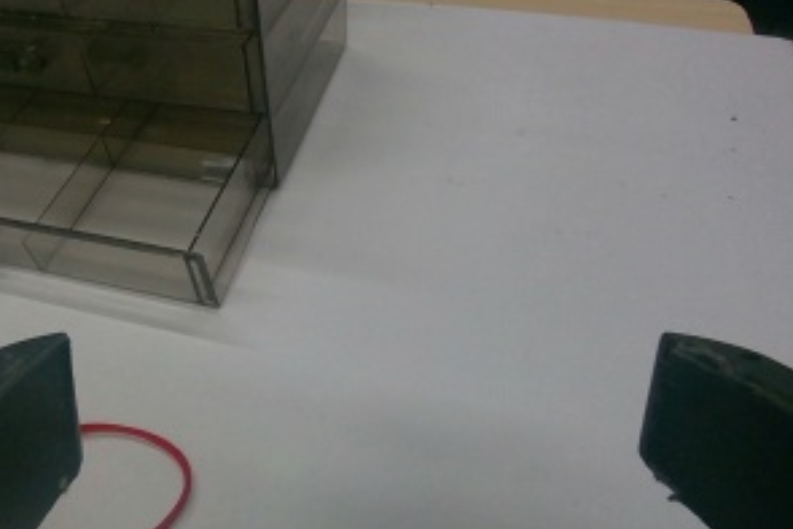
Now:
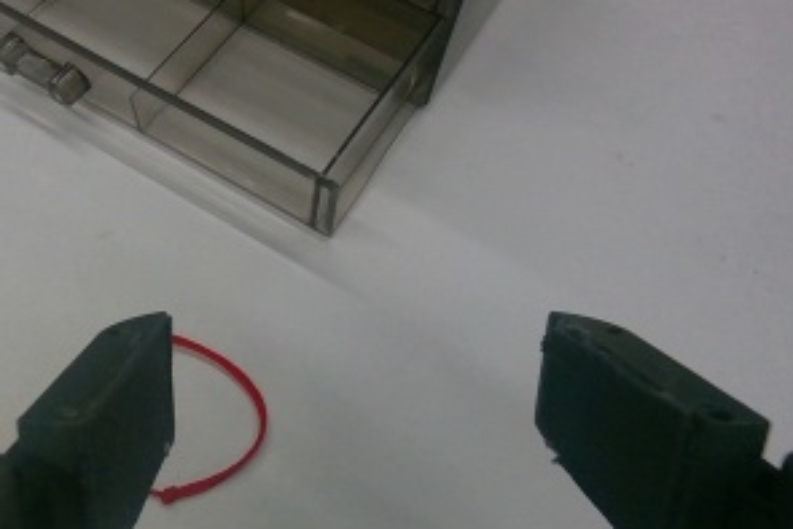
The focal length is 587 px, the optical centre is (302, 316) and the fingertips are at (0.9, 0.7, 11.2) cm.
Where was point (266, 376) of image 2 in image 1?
[185, 436]
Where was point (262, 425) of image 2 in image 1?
[187, 481]
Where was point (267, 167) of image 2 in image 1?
[149, 264]
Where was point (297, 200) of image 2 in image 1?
[183, 285]
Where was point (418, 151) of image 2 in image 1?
[283, 222]
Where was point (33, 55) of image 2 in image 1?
out of view
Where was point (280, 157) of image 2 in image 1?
[150, 248]
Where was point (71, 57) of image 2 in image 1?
out of view
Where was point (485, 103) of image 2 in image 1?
[330, 171]
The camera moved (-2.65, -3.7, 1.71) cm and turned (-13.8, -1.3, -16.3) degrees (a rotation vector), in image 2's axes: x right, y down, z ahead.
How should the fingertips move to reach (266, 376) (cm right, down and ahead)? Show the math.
In image 1: (185, 436)
Lens distortion: small
With the camera's turn undone = (185, 436) rotated by (13.8, 1.3, 16.3) degrees = (192, 260)
Shift in y = 260 − 376 = -116 px
Pixels from centre = 260 − 316 = -56 px
Depth = (focal length × move down − pixels from centre × move ahead) / shift = (587 × (-3.7) − (-56) × 1.71) / (-116) = (-2171.9 − (-95.76)) / (-116) = -2076.14 / (-116) = 17.9 cm
Right of the camera = (x − centre x) × depth / focal length = (266 − 302) × 17.9 / 587 = -1.1 cm
Down from the camera = (y − centre y) × depth / focal length = (376 − 316) × 17.9 / 587 = 1.8 cm
Offset = (right, down, depth) − fingertips = (-1.1, 1.8, 17.9) − (0.9, 0.7, 11.2) = (-2.0, 1.1, 6.7) cm
Between the fingers? no
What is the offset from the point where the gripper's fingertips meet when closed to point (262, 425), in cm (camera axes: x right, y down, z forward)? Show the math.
In image 1: (187, 481)
Lens distortion: small
With the camera's turn undone = (187, 481) rotated by (13.8, 1.3, 16.3) degrees = (183, 302)
Shift in y = 302 − 425 = -123 px
Pixels from centre = 302 − 316 = -14 px
Depth = (focal length × move down − pixels from centre × move ahead) / shift = (587 × (-3.7) − (-14) × 1.71) / (-123) = (-2171.9 − (-23.94)) / (-123) = -2147.96 / (-123) = 17.5 cm
Right of the camera = (x − centre x) × depth / focal length = (262 − 302) × 17.5 / 587 = -1.2 cm
Down from the camera = (y − centre y) × depth / focal length = (425 − 316) × 17.5 / 587 = 3.2 cm
Offset = (right, down, depth) − fingertips = (-1.2, 3.2, 17.5) − (0.9, 0.7, 11.2) = (-2.1, 2.5, 6.3) cm
Between the fingers? no
